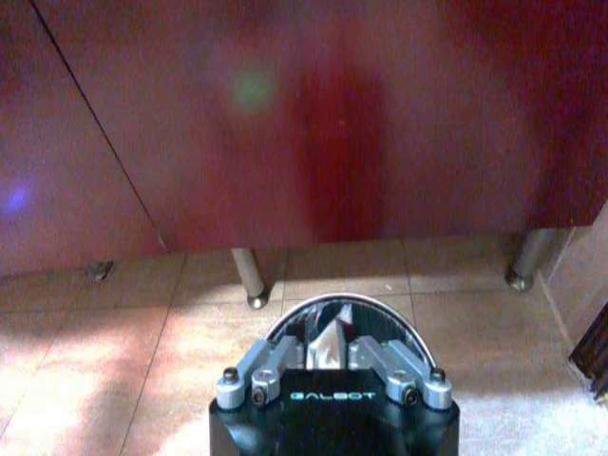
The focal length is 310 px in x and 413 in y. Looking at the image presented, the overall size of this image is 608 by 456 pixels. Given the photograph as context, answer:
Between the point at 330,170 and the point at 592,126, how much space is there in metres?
0.373

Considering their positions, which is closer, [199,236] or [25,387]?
[199,236]

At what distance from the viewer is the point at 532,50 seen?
0.378 m

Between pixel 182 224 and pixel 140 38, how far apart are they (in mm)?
252

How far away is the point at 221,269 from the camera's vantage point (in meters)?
0.850

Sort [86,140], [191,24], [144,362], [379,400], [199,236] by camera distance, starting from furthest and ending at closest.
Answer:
[144,362] → [199,236] → [86,140] → [191,24] → [379,400]

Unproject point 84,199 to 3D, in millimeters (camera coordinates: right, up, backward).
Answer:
(-400, 47, -550)

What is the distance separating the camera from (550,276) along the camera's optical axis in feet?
2.137

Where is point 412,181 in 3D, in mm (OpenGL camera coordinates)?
(171, 63, -494)

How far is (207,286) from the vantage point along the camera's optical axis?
32.66 inches

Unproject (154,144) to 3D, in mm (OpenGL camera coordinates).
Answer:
(-238, 105, -480)

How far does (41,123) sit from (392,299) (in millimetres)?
705

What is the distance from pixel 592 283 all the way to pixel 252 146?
2.102 ft

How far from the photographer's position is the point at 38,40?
401 millimetres

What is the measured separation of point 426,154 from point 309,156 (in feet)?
0.582

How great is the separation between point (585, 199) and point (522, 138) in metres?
0.169

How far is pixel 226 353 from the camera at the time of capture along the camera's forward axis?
2.361ft

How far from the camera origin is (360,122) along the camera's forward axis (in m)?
0.442

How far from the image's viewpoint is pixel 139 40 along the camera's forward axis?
1.297 ft

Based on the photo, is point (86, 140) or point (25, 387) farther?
point (25, 387)

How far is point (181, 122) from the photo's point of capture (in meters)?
0.457

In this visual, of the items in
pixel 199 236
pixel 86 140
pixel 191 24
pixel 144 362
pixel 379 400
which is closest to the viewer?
pixel 379 400
